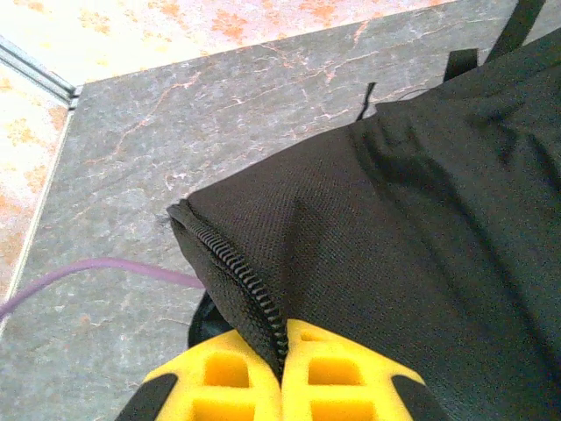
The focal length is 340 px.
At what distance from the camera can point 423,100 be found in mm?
277

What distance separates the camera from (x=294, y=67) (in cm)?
48.6

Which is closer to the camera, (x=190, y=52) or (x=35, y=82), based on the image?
(x=190, y=52)

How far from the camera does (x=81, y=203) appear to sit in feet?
1.86

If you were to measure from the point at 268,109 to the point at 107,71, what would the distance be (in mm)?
382

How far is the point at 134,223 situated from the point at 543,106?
494 mm

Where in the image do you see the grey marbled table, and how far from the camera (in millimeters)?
(131,158), 554 millimeters

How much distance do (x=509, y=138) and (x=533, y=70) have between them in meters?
0.06

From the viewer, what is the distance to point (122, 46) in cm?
58.2

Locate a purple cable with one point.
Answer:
(103, 262)

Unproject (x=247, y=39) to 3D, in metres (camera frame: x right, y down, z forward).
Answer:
(-0.057, -0.262, 0.534)

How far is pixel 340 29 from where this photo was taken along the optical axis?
0.48 m

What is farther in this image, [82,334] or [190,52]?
[190,52]

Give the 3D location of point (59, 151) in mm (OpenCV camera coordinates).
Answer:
(-423, -106, 639)

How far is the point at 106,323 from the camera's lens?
0.47m

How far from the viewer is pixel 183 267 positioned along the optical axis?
449mm

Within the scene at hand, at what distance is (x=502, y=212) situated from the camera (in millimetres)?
218

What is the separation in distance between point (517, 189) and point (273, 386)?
0.757 feet
